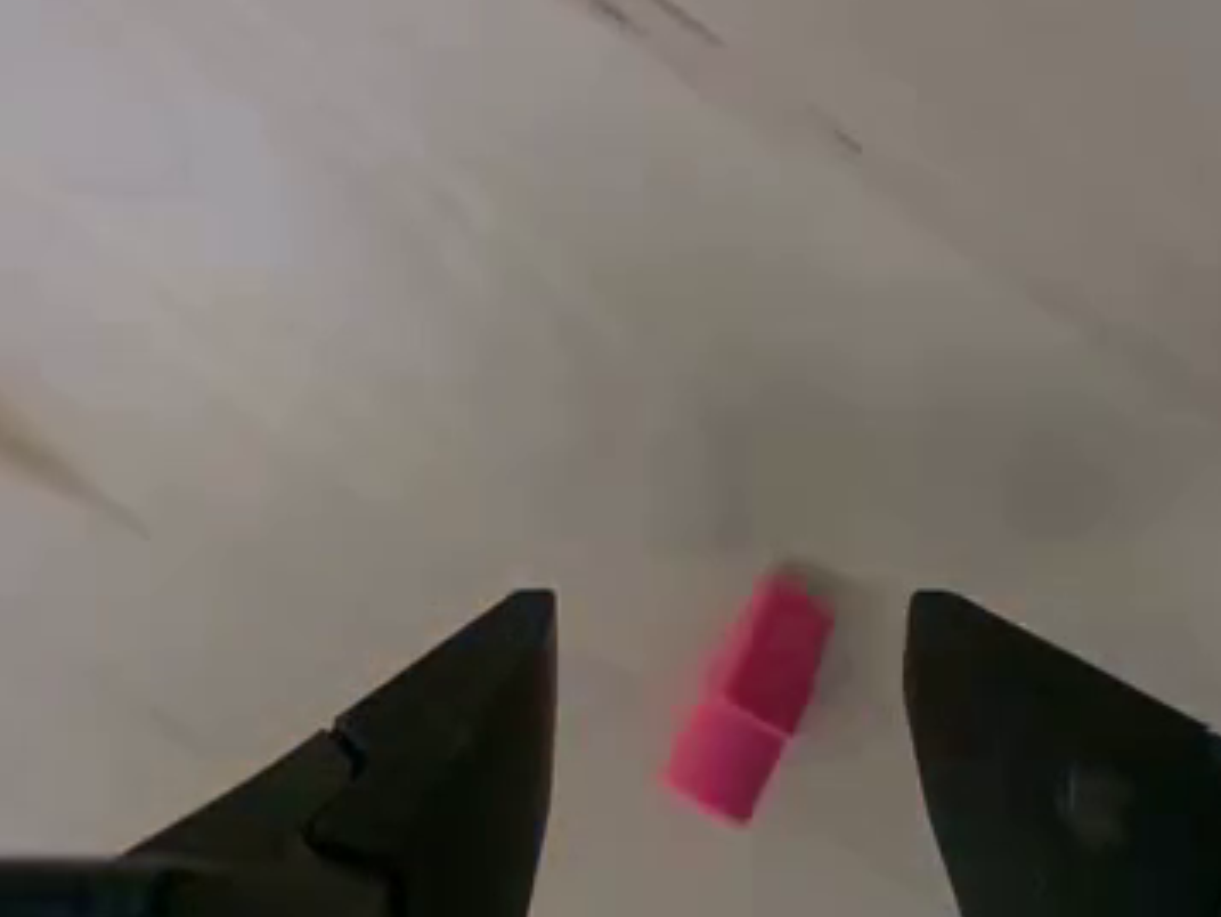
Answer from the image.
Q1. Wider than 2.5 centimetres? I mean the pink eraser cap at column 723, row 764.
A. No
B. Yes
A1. A.

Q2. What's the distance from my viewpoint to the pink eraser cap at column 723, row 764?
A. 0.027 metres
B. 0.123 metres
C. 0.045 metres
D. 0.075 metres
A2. B.

